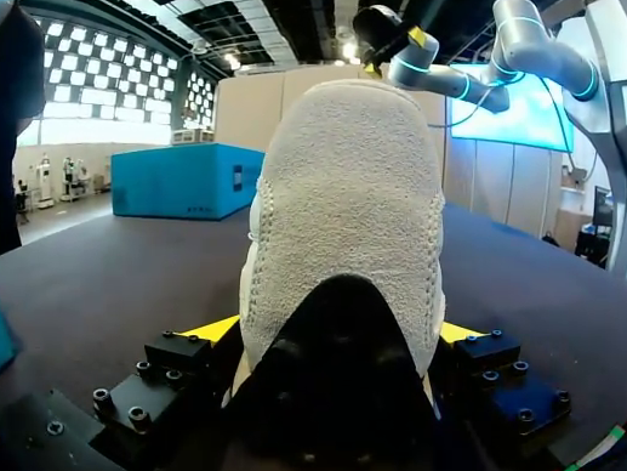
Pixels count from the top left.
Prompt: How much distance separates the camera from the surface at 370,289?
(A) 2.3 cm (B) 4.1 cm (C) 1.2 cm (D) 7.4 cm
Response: D

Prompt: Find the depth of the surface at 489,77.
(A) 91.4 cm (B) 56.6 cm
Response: B

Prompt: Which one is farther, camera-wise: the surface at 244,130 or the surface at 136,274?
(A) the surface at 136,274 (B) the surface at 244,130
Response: B

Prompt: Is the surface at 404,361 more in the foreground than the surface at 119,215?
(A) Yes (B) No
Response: A

